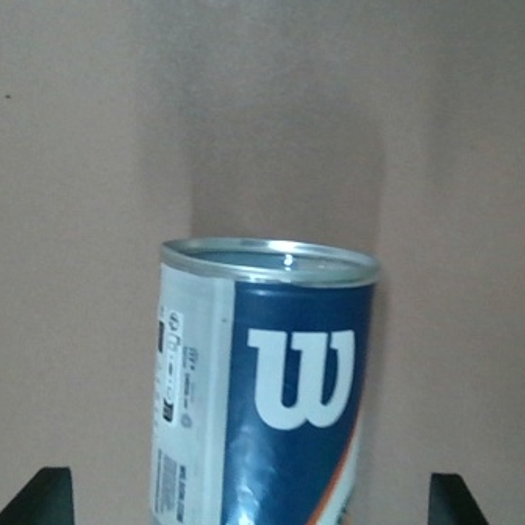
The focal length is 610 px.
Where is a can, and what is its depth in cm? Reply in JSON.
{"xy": [261, 342], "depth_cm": 17.6}
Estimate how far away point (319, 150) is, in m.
0.237
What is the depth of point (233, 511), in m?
0.185
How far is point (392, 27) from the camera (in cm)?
22.8
